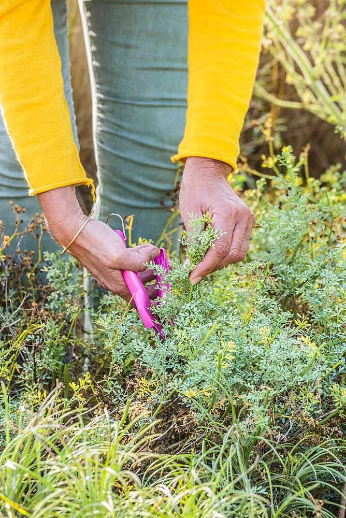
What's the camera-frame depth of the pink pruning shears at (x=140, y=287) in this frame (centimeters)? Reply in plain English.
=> The pink pruning shears at (x=140, y=287) lies at roughly 102.0cm from the camera.
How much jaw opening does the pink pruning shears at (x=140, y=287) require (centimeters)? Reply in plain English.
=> In reality, the pink pruning shears at (x=140, y=287) is 5.1cm wide.
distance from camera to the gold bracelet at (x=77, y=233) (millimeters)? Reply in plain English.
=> The camera sees the gold bracelet at (x=77, y=233) at a depth of 1016mm.
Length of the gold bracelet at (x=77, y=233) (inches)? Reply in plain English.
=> The length of the gold bracelet at (x=77, y=233) is about 2.6in.
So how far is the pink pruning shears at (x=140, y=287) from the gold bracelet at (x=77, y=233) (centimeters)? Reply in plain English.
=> The actual distance between the pink pruning shears at (x=140, y=287) and the gold bracelet at (x=77, y=233) is close to 9.6cm.
